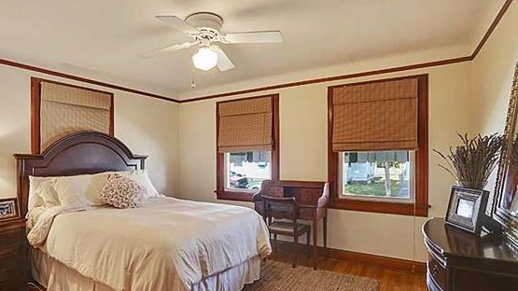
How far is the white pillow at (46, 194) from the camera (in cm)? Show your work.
Endpoints: (43, 180), (50, 206)
Real span ≈ 28.7 cm
Apparent span = √((50 − 43)² + (206 − 180)²) = 27 px
Focal length ≈ 310 px
Distance from the camera = focal length × real span ÷ apparent span = 310 × 28.7 ÷ 27 = 329.5 cm
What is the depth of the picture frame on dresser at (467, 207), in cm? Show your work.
Endpoints: (470, 188), (462, 229)
Real span ≈ 24.9 cm
Apparent span = √((470 − 462)² + (229 − 188)²) = 42 px
Distance from the camera = focal length × real span ÷ apparent span = 310 × 24.9 ÷ 42 = 183.8 cm
